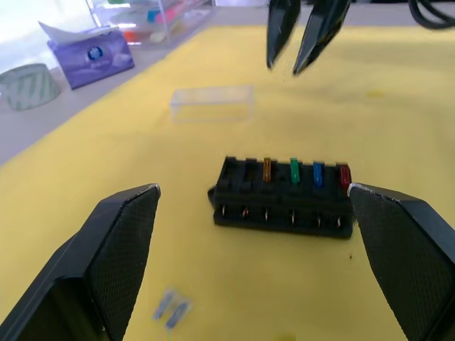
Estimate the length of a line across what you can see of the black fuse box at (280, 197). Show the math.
Real size ≈ 4.8 cm
Edge pixels: (278, 231), (283, 163)
Apparent size = √((283 − 278)² + (231 − 163)²) = 68 px
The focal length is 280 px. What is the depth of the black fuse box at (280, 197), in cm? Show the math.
Depth = focal length × real size / apparent size = 280 × 4.8 / 68 = 19.8 cm
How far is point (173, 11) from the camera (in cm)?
57.4
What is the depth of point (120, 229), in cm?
6.9
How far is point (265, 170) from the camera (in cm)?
19.5
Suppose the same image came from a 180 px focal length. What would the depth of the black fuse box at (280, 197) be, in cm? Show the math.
Depth = focal length × real size / apparent size = 180 × 4.8 / 68 = 12.7 cm
